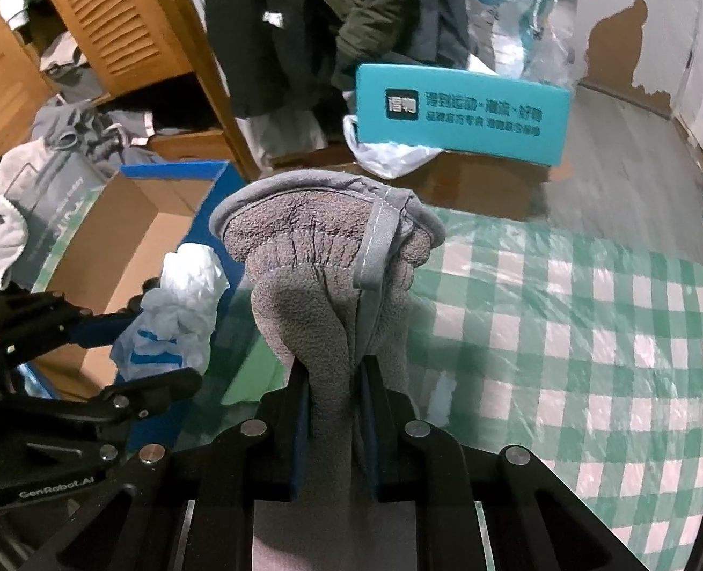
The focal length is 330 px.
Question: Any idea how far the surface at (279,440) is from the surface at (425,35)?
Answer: Approx. 55.4 cm.

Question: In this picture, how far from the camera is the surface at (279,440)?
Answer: Approx. 7.5 cm.

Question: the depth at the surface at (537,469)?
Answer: Approx. 5.9 cm.

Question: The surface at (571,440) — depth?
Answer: Approx. 24.2 cm.

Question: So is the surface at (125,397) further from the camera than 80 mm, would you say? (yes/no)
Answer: Yes.

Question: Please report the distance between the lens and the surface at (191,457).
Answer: Approx. 6.8 cm.

